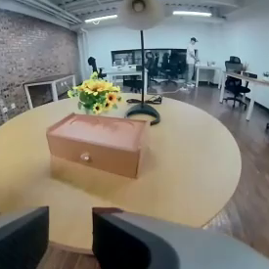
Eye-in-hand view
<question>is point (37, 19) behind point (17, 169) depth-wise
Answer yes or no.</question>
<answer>Yes</answer>
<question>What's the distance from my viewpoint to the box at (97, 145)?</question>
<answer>Roughly 29.5 centimetres</answer>
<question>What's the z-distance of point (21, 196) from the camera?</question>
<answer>Roughly 21.0 centimetres</answer>
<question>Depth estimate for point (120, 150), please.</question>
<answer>Roughly 28.9 centimetres</answer>
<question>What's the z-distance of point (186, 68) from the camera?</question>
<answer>Roughly 474.8 centimetres</answer>
